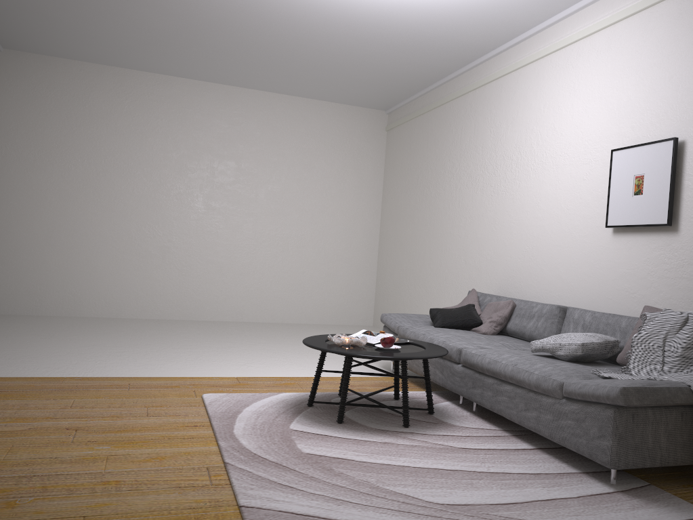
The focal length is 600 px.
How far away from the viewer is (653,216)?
12.9 ft

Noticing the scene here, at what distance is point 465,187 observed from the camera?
258 inches

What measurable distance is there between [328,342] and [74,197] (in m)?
5.23

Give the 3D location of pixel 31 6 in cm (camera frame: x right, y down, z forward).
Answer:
(-307, -247, 598)

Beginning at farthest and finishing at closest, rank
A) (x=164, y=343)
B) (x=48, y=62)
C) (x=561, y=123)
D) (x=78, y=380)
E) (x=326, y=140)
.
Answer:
(x=326, y=140) > (x=48, y=62) > (x=164, y=343) > (x=561, y=123) > (x=78, y=380)

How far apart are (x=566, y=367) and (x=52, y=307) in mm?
6545

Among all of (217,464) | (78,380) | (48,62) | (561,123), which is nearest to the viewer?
(217,464)

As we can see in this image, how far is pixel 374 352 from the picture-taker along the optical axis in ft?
11.7

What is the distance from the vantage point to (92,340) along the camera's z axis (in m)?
6.06

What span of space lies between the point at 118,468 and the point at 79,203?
583 cm

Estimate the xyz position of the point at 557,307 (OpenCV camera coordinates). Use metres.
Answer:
(1.56, 0.35, 4.39)

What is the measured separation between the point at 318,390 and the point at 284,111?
16.8ft

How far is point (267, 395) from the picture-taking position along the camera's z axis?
412 cm

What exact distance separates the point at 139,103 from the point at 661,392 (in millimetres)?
7140

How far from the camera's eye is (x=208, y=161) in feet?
26.9

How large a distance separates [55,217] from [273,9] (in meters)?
4.05

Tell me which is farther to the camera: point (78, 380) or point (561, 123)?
point (561, 123)

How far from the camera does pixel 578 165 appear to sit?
15.7ft

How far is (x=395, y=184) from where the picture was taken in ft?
27.8

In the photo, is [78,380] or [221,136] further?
[221,136]

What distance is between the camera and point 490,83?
20.3ft

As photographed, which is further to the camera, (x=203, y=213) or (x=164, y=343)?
(x=203, y=213)

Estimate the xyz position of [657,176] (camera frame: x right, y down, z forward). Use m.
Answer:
(2.07, -0.56, 3.92)
